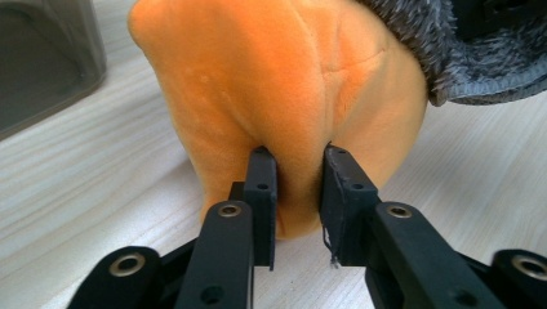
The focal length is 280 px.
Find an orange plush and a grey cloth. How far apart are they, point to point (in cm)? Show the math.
Orange plush: pixel (289, 75), depth ≈ 9.7 cm
Grey cloth: pixel (487, 70), depth ≈ 10.7 cm
Gap across the image ≈ 7.7 cm
Depth gap = 10.7 - 9.7 = 1.0 cm
Distance = √(gap across the image² + depth gap²) = √(7.7² + 1.0²) = 7.8 cm
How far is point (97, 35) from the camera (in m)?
0.16
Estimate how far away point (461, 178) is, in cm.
20.1
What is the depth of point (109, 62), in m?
0.20
